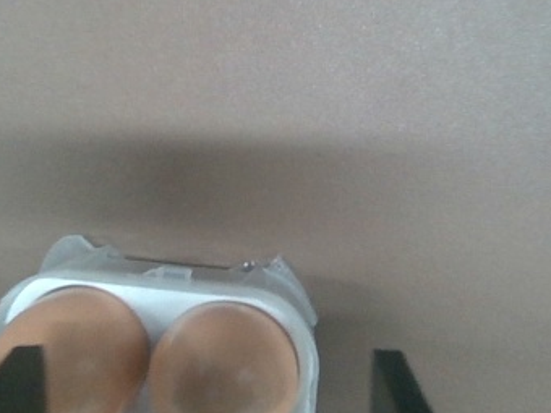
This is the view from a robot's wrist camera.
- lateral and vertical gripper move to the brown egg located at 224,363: right 0.1 in, up 0.0 in
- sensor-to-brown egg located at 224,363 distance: 6.6 in
